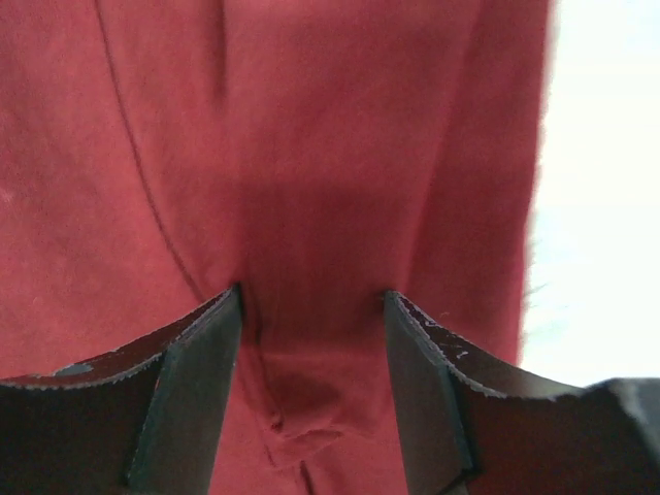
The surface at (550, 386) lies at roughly 6.8 cm from the camera.
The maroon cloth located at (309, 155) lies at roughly 12.8 cm from the camera.
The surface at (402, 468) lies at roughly 19.3 cm from the camera.
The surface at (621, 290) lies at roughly 16.1 cm from the camera.
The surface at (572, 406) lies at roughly 4.0 cm from the camera.
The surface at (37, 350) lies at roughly 14.3 cm from the camera.
